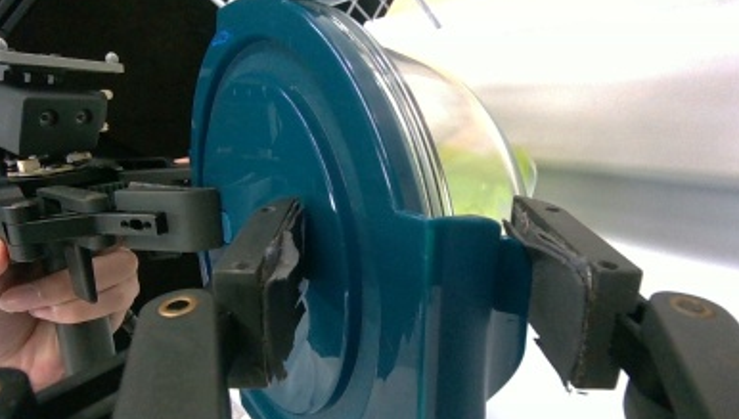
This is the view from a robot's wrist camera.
What's the range from the camera to the spot at pixel (x=16, y=217)?
Approx. 16.6 cm.
Is the spot at pixel (x=75, y=83) or is the spot at pixel (x=303, y=69) the farther one from the camera?
The spot at pixel (x=75, y=83).
Please tell me the depth of the spot at pixel (x=370, y=249) as seen from the camera.
Approx. 8.2 cm.
